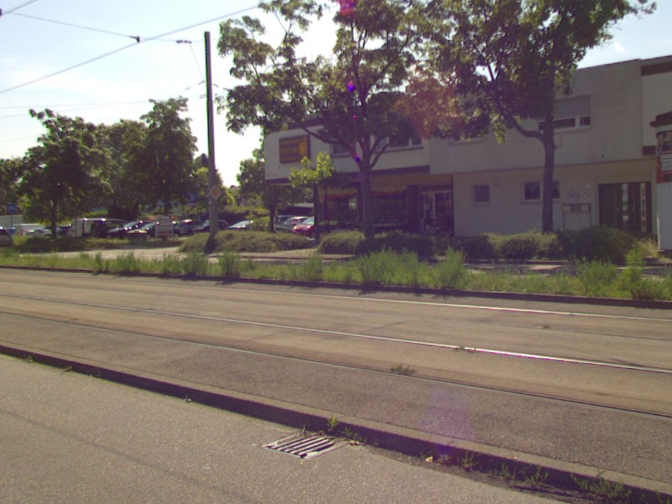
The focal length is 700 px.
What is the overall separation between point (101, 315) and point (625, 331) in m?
8.27

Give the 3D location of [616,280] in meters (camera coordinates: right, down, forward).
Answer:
(4.71, 0.46, 11.68)

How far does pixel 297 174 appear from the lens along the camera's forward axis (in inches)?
1384

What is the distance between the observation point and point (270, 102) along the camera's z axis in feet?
83.0

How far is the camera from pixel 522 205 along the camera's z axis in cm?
3240

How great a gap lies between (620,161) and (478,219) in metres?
8.16

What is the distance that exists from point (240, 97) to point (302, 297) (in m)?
14.3

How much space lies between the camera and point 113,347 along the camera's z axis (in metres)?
9.03

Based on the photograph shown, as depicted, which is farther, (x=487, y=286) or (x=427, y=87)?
(x=427, y=87)

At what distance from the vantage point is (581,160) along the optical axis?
28492 millimetres

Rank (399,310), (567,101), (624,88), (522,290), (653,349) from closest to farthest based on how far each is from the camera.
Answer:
(653,349) → (399,310) → (522,290) → (624,88) → (567,101)

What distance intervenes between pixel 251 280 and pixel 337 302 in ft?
13.2

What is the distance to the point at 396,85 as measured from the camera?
94.8 ft

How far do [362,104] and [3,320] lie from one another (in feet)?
60.7

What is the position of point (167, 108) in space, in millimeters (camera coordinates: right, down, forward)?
(-11715, -9730, 49279)

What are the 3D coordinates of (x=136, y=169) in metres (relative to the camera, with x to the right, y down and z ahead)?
(-13.59, -5.48, 48.36)

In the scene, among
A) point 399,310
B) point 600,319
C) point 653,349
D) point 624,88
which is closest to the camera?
point 653,349

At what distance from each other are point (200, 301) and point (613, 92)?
808 inches

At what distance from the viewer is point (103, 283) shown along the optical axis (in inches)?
732

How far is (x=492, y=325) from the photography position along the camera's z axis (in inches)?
371

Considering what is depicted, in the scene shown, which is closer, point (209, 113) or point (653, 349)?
point (653, 349)

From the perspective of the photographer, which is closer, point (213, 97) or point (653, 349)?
point (653, 349)

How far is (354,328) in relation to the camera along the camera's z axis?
9.56m
